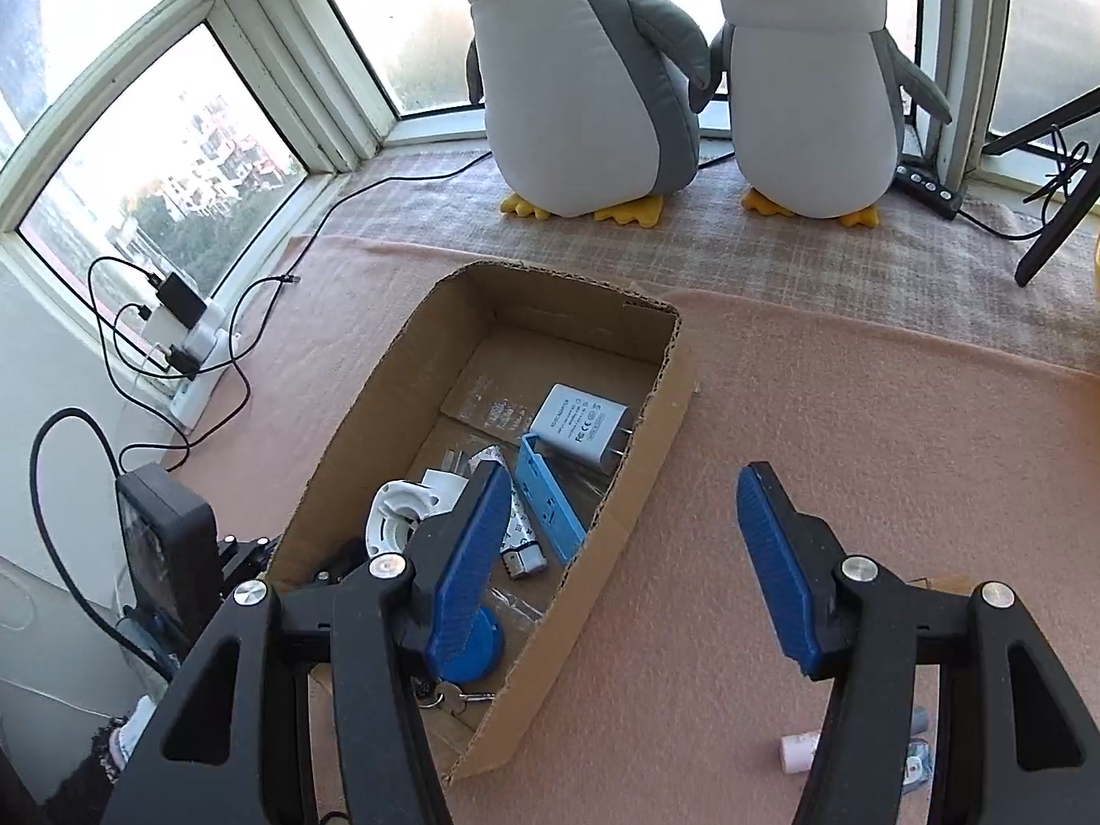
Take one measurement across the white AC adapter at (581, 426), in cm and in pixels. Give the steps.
True span ~ 3.7 cm
Edges: (568, 458), (596, 395)
Span in the image = sqrt((596 - 568)**2 + (458 - 395)**2) = 69 px
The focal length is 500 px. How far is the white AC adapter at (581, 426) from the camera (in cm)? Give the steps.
Distance = focal length * true span / span in the image = 500 * 3.7 / 69 = 26.8 cm
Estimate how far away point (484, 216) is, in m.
0.442
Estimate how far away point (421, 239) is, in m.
0.451
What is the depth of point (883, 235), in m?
0.316
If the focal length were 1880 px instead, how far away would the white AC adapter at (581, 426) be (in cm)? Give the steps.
Distance = focal length * true span / span in the image = 1880 * 3.7 / 69 = 100.8 cm
